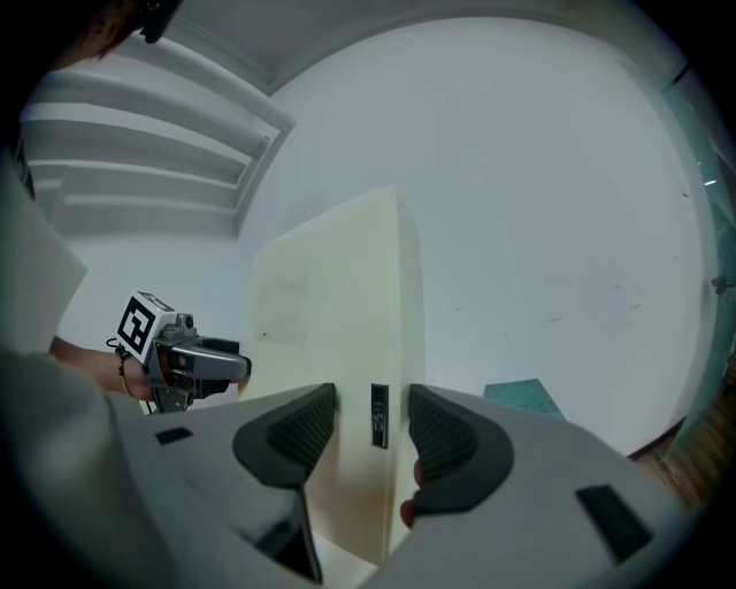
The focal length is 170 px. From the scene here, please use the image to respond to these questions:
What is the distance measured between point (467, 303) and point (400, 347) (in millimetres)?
425

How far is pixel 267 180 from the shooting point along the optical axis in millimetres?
688

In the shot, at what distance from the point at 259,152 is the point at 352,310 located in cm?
112.2

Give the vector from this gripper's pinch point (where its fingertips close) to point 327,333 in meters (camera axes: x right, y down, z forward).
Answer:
(-0.024, -0.025, 0.018)

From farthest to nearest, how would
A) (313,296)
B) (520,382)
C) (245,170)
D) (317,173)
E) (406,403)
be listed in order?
(245,170)
(317,173)
(520,382)
(313,296)
(406,403)

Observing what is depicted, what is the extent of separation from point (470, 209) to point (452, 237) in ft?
0.309

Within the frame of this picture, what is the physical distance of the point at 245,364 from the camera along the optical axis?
0.155m

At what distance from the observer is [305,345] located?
0.431 ft

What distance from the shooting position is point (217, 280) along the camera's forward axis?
73.1 centimetres

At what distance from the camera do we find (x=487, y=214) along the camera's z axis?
1.290 ft

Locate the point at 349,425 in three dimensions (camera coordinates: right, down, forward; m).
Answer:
(-0.014, 0.088, 0.101)

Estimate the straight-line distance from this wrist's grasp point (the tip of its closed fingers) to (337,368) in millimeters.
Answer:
17

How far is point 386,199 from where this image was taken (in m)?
0.123

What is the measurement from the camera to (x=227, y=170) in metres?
0.725

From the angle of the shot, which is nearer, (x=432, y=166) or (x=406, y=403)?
(x=406, y=403)

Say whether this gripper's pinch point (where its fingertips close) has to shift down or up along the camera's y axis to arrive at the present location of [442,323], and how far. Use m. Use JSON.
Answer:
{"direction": "down", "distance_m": 0.031}

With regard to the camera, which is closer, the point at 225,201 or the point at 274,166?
the point at 274,166

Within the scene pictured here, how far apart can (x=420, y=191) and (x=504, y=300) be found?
0.389 meters

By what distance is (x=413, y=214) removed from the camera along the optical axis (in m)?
0.472

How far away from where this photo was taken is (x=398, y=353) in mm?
102

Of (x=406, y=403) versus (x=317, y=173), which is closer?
(x=406, y=403)

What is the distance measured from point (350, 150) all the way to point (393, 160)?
18.0 centimetres

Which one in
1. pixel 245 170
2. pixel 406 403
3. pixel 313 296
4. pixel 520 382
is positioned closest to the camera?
pixel 406 403

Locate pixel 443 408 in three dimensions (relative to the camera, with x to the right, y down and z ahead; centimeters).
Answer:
(3.5, 5.4, 7.0)

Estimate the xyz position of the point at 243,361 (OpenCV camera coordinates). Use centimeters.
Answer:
(-13.5, 7.2, 15.5)

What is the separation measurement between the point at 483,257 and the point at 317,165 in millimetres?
668

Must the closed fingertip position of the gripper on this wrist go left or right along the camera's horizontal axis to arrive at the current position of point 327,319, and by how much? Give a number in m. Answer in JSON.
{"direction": "left", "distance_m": 0.024}
